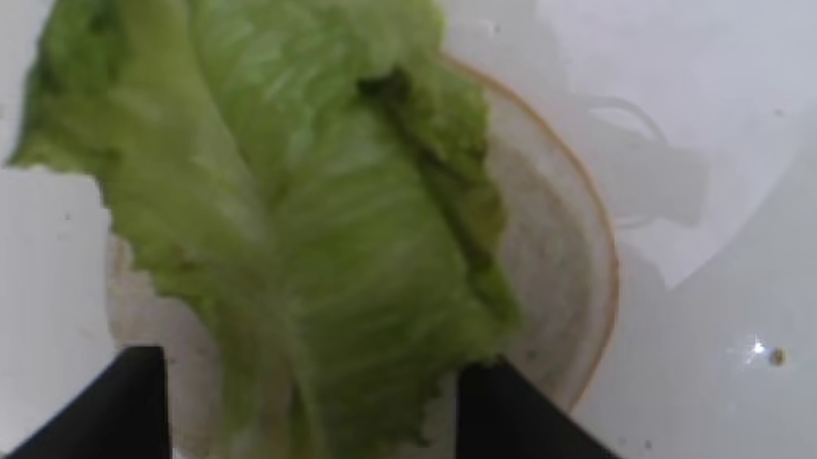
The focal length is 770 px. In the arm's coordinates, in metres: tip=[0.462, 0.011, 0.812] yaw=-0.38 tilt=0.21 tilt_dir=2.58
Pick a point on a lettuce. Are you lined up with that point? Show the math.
Lettuce: pixel (276, 132)
Where the gripper would land: (349, 303)
Offset right in the picture ≈ -0.005 m
Offset up in the picture ≈ 0.044 m
Picture right, in the arm's axes = (cos(yaw), sin(yaw)) = (cos(-0.38), sin(-0.38)) = (0.929, -0.371)
Picture up, in the arm's axes = (-sin(yaw), cos(yaw)) = (0.371, 0.929)
Move = offset right × picture right + offset up × picture up = -0.005 × (0.929, -0.371) + 0.044 × (0.371, 0.929) = (0.012, 0.043) m
New position = tip + move = (0.462, 0.011) + (0.012, 0.043) = (0.474, 0.054) m
Length of the move = √(0.012² + 0.043²) = 0.045 m
Lined up (within 0.02 m)? 0.045 ≥ 0.02, so no
